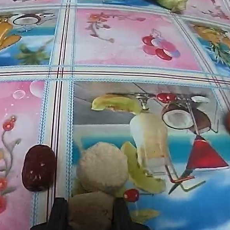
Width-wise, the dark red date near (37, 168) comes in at 0.018 metres.
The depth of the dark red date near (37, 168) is 0.128 metres.
